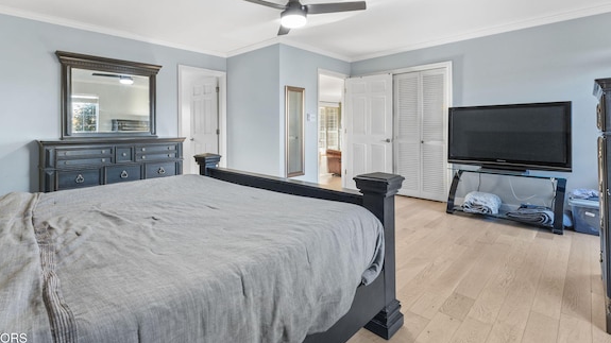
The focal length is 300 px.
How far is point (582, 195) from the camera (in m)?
3.309
